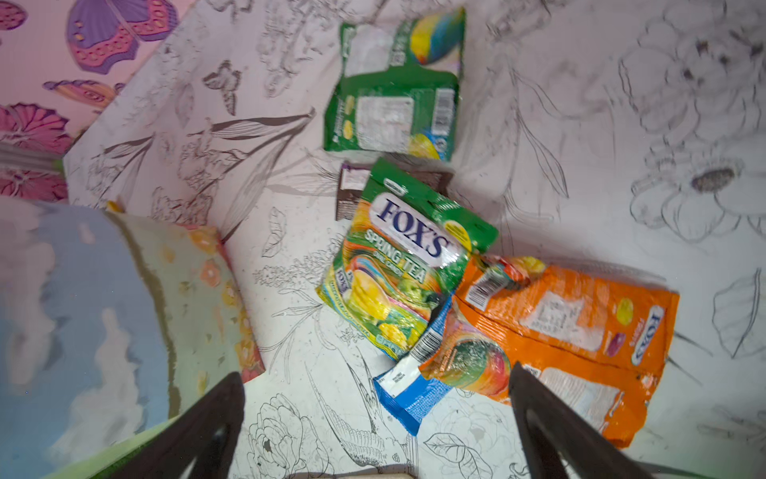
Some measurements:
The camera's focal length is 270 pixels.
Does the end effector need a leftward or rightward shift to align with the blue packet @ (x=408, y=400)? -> Right.
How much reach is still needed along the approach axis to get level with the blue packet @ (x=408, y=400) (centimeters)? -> 10.4 cm.
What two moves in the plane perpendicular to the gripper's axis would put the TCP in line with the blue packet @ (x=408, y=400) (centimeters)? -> 3.4 cm to the right / 16.6 cm down.
